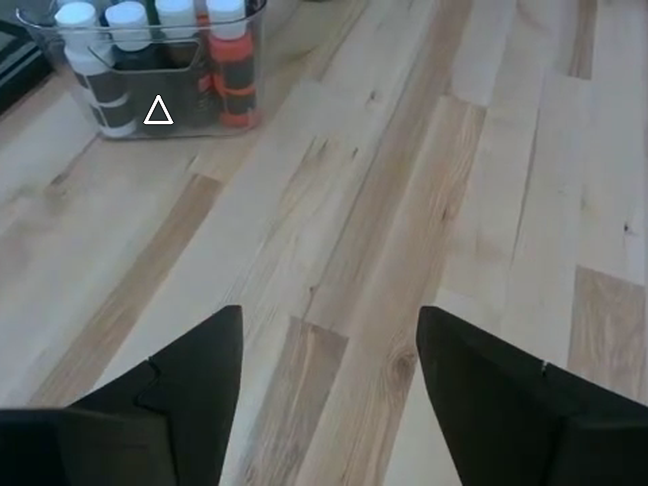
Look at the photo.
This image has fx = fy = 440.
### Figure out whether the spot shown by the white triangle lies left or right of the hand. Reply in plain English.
To center on the spot shown by the white triangle, the arm must translate left.

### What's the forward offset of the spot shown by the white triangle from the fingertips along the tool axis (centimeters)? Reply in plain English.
Along the tool axis, the spot shown by the white triangle sits beyond the tool tip by 26.7 cm.

